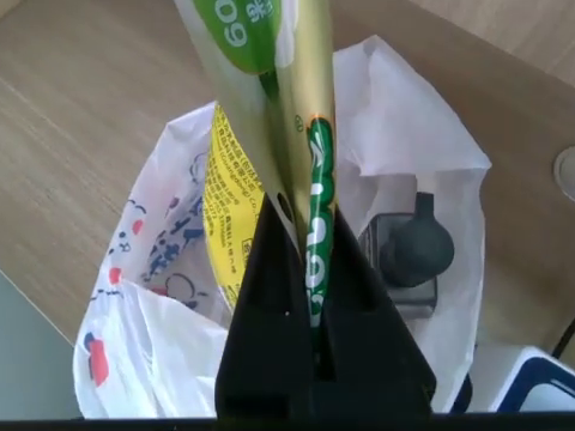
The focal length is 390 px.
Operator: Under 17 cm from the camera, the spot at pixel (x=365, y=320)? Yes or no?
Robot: Yes.
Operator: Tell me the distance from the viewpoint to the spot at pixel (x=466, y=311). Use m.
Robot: 0.231 m.
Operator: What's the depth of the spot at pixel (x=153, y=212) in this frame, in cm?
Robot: 27.6 cm.
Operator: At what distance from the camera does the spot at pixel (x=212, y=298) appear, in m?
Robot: 0.327 m.
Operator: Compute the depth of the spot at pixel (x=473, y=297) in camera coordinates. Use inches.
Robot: 9.2 in.
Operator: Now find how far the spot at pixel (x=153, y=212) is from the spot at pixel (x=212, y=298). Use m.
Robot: 0.095 m.
